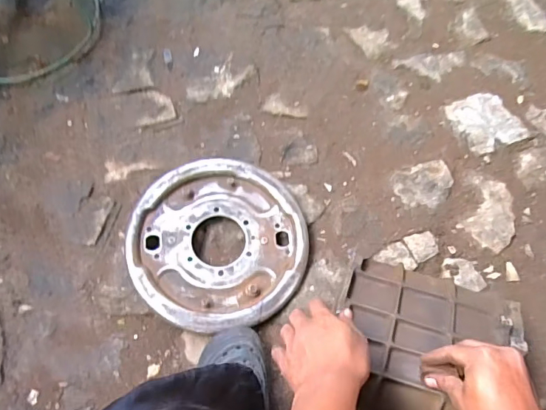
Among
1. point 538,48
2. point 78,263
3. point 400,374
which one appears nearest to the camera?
point 400,374

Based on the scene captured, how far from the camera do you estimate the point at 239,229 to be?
2.704 ft

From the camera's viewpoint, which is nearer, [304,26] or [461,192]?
[461,192]

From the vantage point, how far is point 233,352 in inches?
27.32

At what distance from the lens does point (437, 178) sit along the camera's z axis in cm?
87.4

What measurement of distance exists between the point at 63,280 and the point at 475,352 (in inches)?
25.53

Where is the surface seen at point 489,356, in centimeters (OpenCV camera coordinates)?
(21.7, 15.2, 45.6)

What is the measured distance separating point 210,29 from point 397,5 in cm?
43.8

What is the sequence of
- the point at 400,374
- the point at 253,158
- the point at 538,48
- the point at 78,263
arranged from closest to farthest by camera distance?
the point at 400,374
the point at 78,263
the point at 253,158
the point at 538,48

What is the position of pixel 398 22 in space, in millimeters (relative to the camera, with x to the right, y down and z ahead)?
(288, -417, 1048)

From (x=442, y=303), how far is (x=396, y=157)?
364 millimetres

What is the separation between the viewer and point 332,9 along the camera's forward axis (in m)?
1.064

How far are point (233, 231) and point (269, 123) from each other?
0.247 metres

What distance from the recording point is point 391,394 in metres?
0.555

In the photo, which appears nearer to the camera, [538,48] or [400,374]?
[400,374]

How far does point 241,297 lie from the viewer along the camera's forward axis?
0.758 m

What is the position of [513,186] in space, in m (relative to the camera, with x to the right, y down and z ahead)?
(0.459, -0.036, 0.867)

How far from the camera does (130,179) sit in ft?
2.857

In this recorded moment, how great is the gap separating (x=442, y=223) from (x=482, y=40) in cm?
46.8

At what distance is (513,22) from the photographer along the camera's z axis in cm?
104.1

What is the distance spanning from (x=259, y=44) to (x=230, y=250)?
1.570ft

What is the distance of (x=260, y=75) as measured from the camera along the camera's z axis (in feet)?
3.226
